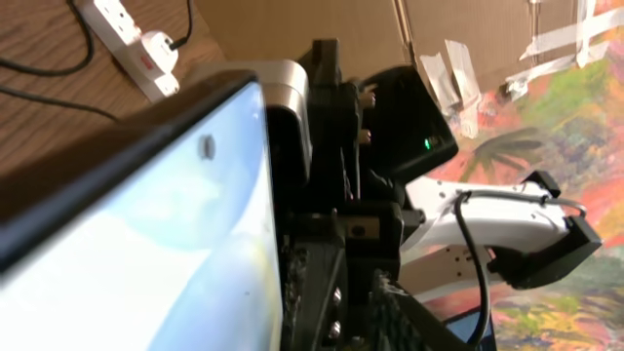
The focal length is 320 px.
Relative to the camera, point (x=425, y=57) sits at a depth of 82.6 cm.
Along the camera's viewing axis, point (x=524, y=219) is 30.9 cm out.
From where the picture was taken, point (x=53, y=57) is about 30.8 cm away.
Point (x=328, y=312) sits 10.8 cm from the camera.
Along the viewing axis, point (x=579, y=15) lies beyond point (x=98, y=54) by 41.7 cm.
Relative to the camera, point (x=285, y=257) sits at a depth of 11.8 cm.
